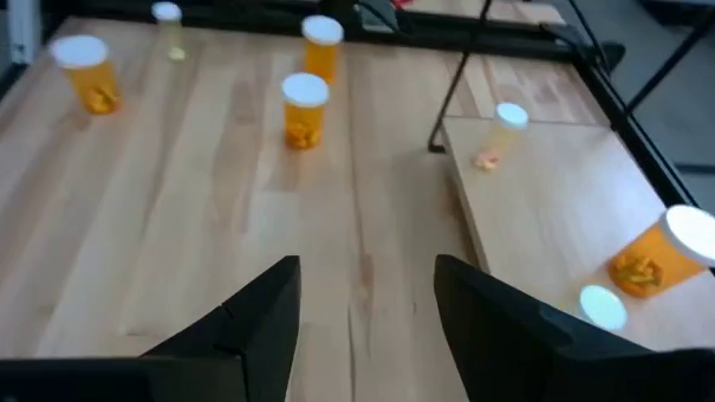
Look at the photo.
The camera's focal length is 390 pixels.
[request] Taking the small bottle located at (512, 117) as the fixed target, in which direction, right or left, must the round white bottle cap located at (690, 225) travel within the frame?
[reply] left
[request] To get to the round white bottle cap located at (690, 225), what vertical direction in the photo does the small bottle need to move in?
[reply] down
